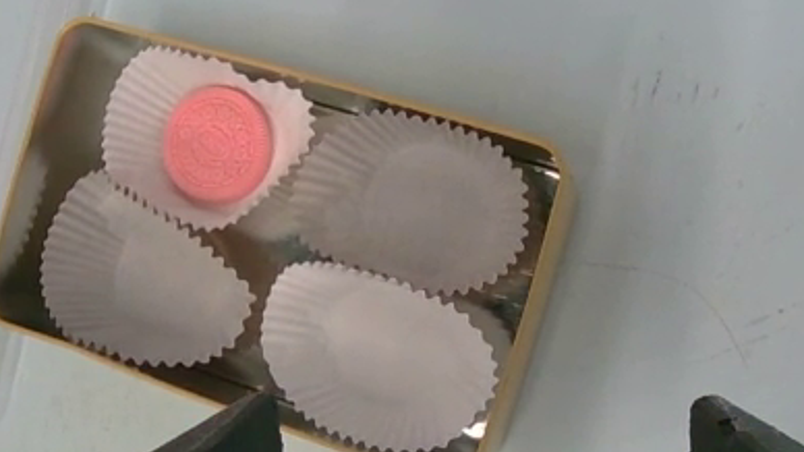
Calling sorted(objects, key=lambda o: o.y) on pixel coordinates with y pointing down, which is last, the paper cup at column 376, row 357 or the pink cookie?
the paper cup
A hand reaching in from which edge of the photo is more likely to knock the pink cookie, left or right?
left
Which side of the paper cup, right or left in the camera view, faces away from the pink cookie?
right
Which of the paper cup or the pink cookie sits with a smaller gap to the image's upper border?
the pink cookie
